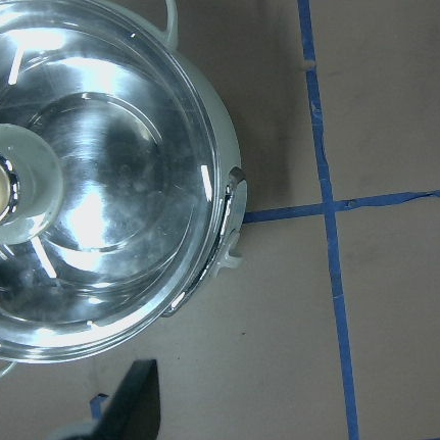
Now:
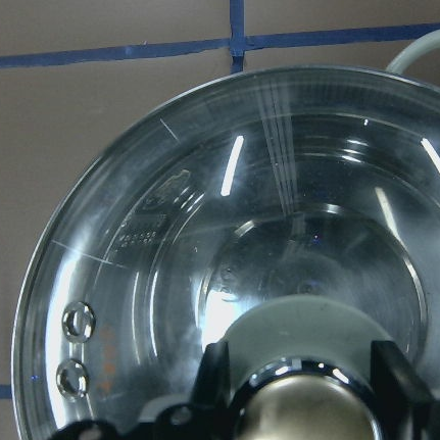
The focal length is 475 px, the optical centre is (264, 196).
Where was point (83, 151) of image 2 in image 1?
out of view
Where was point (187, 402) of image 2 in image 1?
on the gripper
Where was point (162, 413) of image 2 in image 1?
on the gripper
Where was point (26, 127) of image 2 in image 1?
out of view
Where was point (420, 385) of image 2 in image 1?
on the gripper
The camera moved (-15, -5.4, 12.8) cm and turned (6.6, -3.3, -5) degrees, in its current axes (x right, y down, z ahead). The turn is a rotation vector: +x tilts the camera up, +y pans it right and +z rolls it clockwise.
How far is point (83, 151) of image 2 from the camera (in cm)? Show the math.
Same point in image 1: out of view, so can't triangulate
Depth by eye ≈ 33.8 cm
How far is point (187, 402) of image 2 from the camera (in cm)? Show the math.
Same point in image 1: it moves with the camera, so can't triangulate
Depth by eye ≈ 11.5 cm
